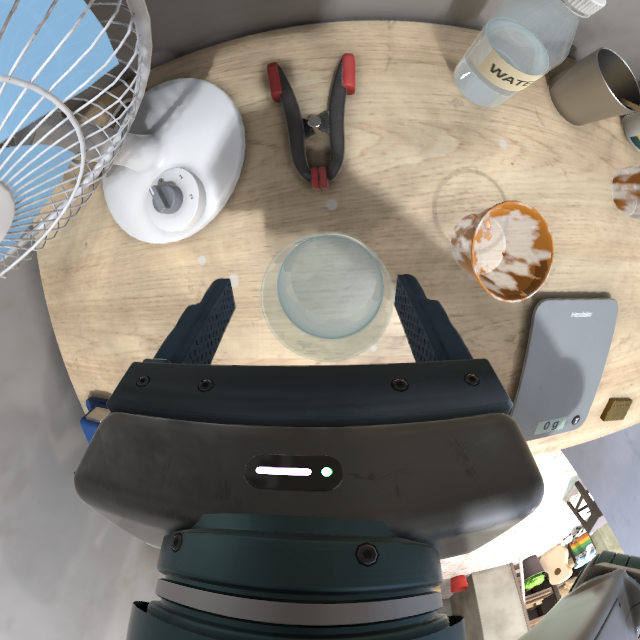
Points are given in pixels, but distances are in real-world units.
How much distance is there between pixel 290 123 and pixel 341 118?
5.0cm

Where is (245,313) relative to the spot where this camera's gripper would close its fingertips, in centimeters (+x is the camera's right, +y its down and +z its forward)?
(-8.3, 0.9, 17.2)

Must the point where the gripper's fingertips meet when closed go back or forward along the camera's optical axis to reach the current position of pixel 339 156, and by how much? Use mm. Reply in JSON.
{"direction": "forward", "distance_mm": 84}

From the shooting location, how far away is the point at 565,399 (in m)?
0.309

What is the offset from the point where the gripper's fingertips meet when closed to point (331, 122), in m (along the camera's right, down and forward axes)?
(0.015, -0.173, 0.074)

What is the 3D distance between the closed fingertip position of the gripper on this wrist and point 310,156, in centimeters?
18.7

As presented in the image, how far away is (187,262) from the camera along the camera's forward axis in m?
0.322

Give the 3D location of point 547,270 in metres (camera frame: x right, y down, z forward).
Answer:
(0.203, -0.044, 0.203)

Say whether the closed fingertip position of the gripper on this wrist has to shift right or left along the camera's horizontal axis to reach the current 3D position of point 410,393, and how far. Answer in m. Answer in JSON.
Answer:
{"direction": "right", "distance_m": 0.026}

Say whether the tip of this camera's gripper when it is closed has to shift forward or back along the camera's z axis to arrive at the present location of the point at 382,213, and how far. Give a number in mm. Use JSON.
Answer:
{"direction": "forward", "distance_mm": 120}

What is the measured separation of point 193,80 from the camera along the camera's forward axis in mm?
233

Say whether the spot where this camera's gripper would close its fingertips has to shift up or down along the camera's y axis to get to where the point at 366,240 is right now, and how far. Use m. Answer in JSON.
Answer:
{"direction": "up", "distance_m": 0.066}

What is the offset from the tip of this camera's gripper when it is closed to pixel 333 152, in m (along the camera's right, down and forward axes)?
(0.016, -0.142, 0.083)

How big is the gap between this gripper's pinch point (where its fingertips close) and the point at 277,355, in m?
0.201

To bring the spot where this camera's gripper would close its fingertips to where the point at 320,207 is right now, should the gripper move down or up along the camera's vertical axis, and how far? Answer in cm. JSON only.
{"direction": "up", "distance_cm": 10.0}

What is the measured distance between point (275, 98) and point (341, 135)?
3.28 inches

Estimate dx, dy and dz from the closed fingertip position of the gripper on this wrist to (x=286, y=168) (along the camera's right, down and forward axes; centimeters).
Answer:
(-3.1, -14.2, 11.4)

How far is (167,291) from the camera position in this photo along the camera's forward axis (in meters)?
0.337

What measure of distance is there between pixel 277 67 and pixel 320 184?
14.4 centimetres

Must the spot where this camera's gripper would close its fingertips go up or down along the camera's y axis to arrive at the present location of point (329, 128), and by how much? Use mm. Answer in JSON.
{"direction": "up", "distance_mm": 168}
